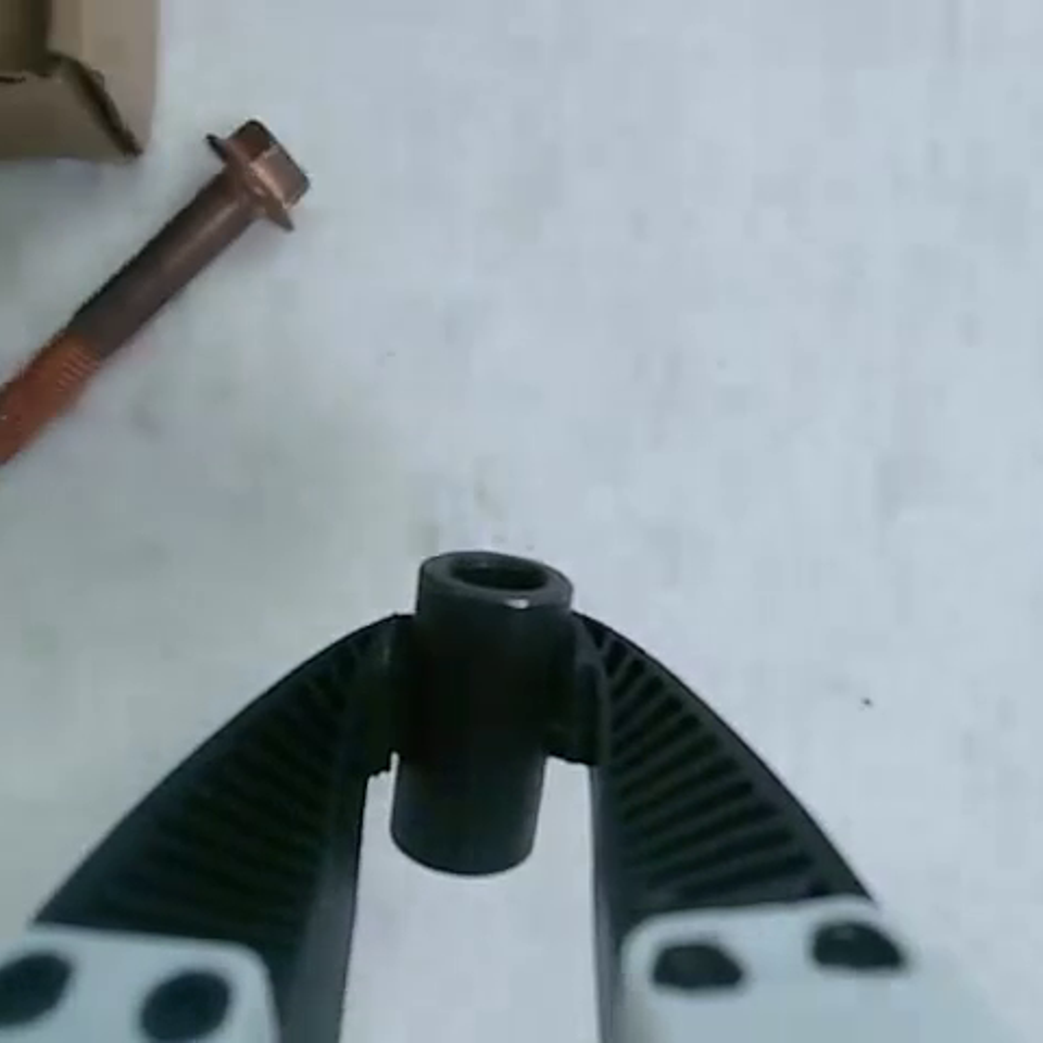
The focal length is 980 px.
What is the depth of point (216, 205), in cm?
17.3
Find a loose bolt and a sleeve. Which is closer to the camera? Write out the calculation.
Loose bolt: at (127, 296), depth ≈ 17.2 cm
Sleeve: at (483, 720), depth ≈ 11.8 cm
Compare the depths: 11.8 < 17.2
Closer: sleeve
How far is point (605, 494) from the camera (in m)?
0.185
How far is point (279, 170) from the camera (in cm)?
17.2
